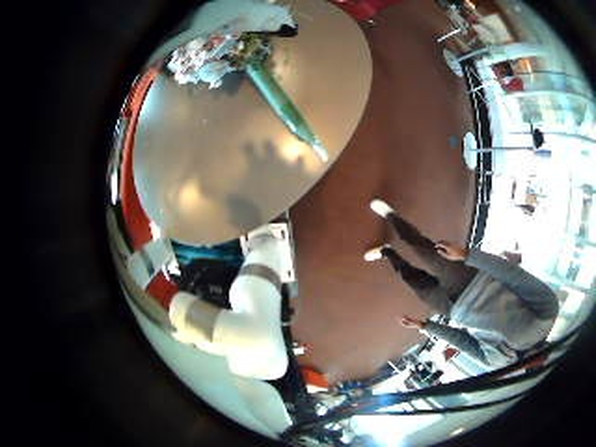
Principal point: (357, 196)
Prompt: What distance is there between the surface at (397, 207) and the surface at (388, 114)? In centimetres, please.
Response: 93.7 centimetres

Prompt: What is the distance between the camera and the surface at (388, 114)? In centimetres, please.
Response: 122.8 centimetres

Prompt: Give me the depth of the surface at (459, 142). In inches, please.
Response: 66.7 inches

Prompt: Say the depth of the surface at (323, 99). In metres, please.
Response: 0.270 metres

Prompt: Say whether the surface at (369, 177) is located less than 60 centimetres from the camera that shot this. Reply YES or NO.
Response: NO

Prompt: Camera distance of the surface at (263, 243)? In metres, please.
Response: 0.304 metres

